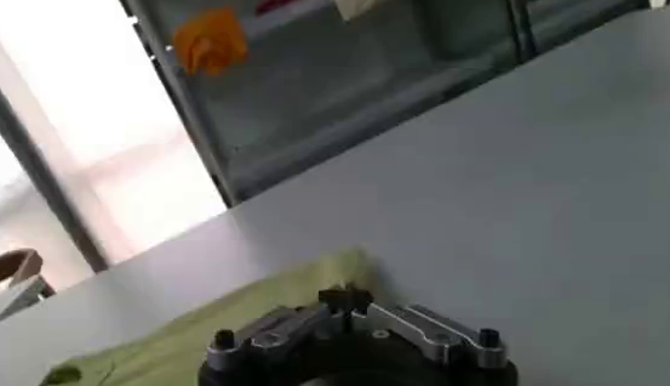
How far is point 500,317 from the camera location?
213 mm

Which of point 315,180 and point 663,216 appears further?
point 315,180

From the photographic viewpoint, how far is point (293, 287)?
0.30m

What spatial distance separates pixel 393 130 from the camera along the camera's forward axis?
0.65m

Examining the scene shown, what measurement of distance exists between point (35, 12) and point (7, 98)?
0.34 m

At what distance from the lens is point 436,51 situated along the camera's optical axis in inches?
61.96

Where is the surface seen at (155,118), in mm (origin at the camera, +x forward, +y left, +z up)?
(1591, 727, 301)

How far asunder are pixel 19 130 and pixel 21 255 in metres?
0.48

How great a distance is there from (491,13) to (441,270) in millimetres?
1275

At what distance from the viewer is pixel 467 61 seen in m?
1.34

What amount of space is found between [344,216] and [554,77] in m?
0.38

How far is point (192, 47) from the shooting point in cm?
103.2

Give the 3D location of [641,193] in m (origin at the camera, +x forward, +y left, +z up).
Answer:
(0.261, -0.196, 0.000)

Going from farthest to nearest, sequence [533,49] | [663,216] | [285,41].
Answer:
1. [285,41]
2. [533,49]
3. [663,216]

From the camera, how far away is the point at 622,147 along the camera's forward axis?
32.1 cm

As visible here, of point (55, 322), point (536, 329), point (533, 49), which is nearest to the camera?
point (536, 329)

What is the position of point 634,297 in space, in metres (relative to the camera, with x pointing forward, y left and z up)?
(0.192, -0.141, -0.050)

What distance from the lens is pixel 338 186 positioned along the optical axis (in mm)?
509

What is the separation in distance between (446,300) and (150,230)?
1.70 m

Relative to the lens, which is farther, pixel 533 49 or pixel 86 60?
pixel 86 60

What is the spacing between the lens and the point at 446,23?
1.51m

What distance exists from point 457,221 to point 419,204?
57 millimetres

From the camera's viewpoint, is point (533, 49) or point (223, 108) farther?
point (223, 108)
